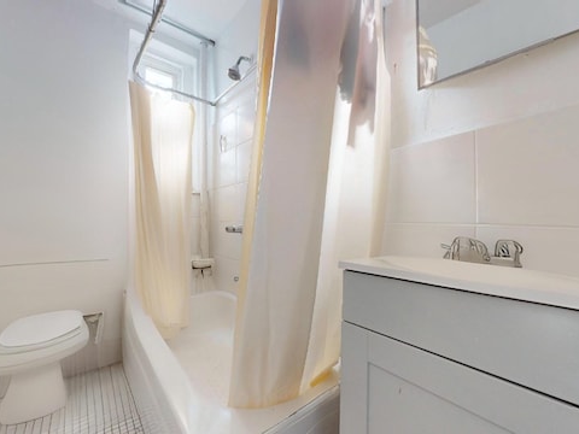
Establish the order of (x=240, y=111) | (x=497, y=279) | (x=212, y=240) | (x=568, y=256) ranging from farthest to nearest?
(x=212, y=240), (x=240, y=111), (x=568, y=256), (x=497, y=279)

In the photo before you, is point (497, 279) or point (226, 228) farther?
point (226, 228)

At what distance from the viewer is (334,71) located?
0.73 meters

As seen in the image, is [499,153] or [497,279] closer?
[497,279]

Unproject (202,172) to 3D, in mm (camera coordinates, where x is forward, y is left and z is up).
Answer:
(2119, 737, 367)

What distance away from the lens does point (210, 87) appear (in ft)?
6.93

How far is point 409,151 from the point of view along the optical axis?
95 centimetres

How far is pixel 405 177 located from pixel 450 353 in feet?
2.13

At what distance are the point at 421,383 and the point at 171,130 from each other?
1707 millimetres

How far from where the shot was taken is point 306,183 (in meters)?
0.70

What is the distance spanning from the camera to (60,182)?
1.49 m

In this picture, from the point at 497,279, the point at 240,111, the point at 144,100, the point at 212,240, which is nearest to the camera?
the point at 497,279

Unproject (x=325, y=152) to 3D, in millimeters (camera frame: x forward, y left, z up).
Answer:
(723, -94, 179)

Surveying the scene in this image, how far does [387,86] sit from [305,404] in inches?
42.6

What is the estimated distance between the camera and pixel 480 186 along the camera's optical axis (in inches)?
31.0

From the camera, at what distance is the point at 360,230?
861 mm

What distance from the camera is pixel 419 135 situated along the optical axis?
3.08 ft

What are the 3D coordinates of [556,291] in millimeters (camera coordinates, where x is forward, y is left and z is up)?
(367, -356, -99)

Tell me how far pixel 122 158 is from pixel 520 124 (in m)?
2.01

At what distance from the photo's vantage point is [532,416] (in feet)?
1.22

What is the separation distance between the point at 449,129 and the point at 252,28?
149 centimetres

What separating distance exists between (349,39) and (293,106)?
0.31 meters

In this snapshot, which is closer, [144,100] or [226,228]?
[144,100]
